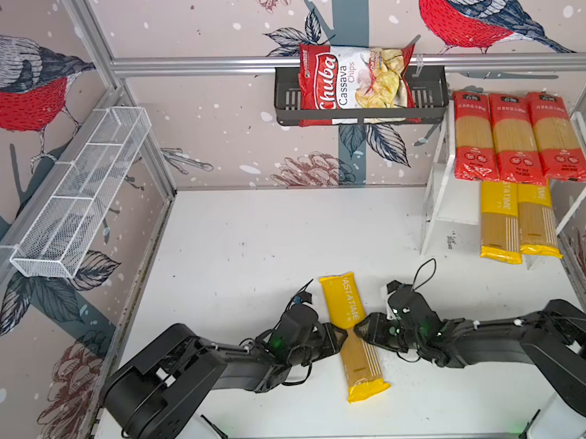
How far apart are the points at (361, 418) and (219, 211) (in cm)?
72.3
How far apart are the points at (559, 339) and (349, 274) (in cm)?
56.1
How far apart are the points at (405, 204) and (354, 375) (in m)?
0.593
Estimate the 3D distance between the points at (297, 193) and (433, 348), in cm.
71.8
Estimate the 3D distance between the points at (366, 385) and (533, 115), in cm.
71.2
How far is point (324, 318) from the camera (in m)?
0.952
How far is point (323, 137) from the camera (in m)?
1.150
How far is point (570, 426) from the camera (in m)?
0.551
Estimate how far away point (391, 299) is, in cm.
76.3
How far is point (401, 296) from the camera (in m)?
0.754
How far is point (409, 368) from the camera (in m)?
0.875
